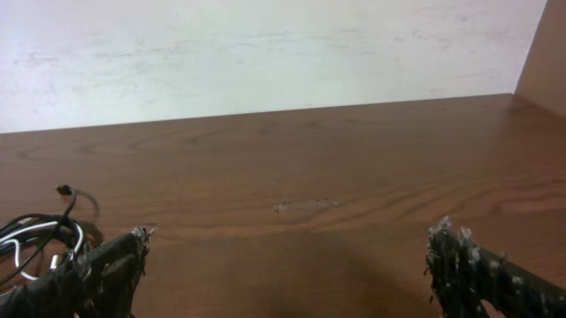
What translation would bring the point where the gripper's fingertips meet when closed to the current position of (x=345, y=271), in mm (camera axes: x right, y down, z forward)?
(63, 75, 181)

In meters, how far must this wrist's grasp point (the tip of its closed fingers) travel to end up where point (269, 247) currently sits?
0.221

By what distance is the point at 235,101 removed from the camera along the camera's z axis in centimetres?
59.5

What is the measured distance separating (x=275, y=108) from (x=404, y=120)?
256 mm

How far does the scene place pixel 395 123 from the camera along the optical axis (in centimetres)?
53.2

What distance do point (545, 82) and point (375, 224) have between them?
518 mm

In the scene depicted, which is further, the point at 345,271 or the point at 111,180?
the point at 111,180

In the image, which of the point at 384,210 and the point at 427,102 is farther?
the point at 427,102

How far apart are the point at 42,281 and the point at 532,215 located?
0.424 m

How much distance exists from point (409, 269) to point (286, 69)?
42.4cm

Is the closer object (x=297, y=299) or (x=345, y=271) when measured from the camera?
(x=297, y=299)

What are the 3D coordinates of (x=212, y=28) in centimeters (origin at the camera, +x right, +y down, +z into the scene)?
(-12.4, -23.7, 52.4)

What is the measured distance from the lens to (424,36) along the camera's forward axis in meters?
0.553

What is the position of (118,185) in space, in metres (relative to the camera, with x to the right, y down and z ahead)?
(-0.239, 0.040, 0.422)

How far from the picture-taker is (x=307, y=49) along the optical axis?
551 millimetres

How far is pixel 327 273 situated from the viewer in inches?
10.82

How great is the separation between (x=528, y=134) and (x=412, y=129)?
0.590 feet

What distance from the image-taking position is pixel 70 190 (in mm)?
411

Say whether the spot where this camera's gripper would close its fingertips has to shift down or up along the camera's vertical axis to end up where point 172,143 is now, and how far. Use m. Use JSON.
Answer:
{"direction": "up", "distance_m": 0.061}

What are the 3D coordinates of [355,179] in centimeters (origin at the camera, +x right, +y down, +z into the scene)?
(10.4, 3.0, 39.5)

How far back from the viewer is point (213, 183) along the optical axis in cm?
41.1

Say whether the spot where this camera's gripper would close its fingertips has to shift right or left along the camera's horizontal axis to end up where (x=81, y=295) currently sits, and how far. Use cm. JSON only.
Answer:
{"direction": "left", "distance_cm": 4.9}

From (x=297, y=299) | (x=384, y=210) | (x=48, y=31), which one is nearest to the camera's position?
(x=297, y=299)

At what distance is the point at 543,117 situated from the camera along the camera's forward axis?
52.1 cm

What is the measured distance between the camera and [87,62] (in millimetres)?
540

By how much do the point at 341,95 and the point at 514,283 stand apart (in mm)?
568

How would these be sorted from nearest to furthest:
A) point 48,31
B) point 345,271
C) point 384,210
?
1. point 345,271
2. point 384,210
3. point 48,31
